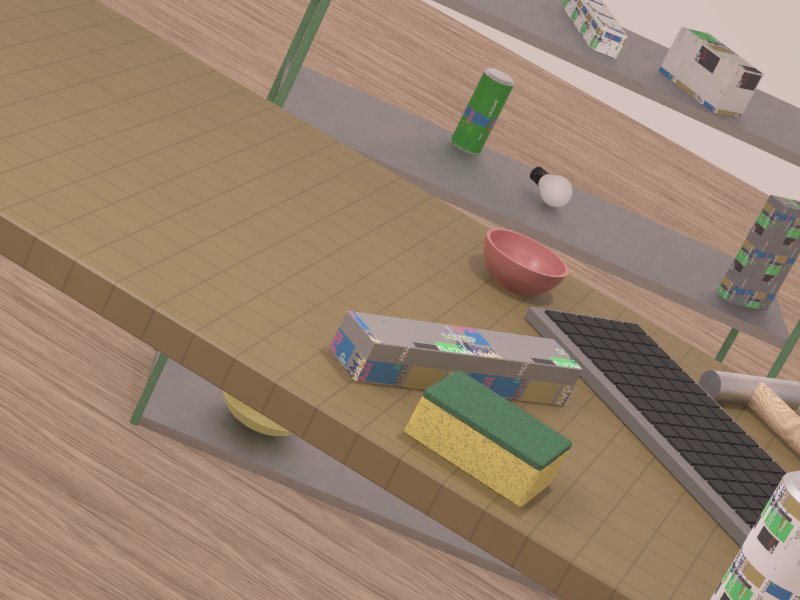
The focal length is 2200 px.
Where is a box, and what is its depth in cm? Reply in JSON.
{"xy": [451, 352], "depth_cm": 167.2}
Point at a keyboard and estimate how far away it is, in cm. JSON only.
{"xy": [669, 415], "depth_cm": 180.6}
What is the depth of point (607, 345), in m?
1.886
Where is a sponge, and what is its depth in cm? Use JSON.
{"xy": [488, 437], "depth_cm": 156.9}
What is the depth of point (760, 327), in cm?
338.1
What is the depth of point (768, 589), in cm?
150.4
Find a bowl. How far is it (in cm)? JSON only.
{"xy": [522, 263], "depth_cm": 198.8}
